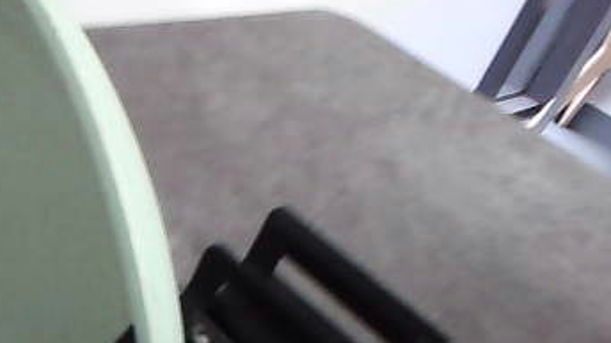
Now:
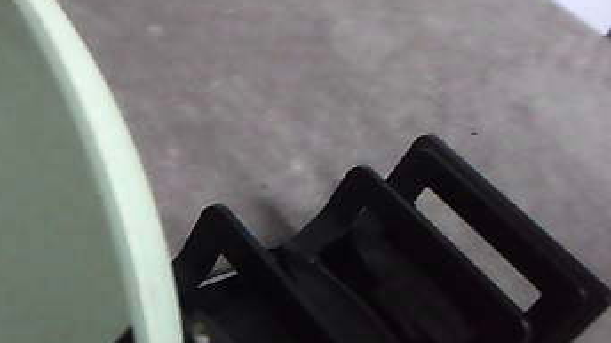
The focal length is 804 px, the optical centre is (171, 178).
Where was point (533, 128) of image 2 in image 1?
[398, 182]
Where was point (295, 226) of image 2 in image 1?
hidden
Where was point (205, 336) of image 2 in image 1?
on the gripper
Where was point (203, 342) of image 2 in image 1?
on the gripper
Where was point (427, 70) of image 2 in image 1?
[297, 135]
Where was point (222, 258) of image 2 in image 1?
out of view
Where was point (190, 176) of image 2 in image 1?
hidden
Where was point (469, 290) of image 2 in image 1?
out of view
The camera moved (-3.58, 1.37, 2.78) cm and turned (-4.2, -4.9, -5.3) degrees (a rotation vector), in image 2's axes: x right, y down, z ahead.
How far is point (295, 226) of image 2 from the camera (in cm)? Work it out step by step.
Match in image 1: hidden, so can't triangulate
Depth ≈ 47.9 cm
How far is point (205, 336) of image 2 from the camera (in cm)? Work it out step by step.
Match in image 1: it moves with the camera, so can't triangulate
Depth ≈ 12.1 cm
